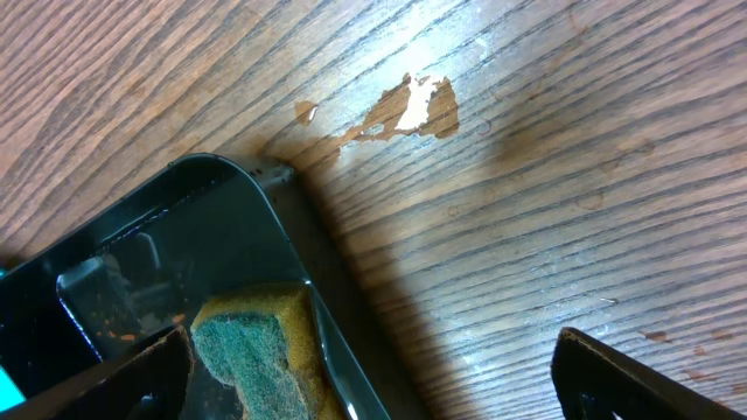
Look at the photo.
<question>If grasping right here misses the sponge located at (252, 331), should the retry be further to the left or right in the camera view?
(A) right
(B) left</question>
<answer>(B) left</answer>
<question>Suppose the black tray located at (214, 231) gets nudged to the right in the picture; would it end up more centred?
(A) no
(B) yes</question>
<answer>(B) yes</answer>
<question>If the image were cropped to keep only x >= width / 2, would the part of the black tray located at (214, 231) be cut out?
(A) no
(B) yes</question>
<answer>(B) yes</answer>
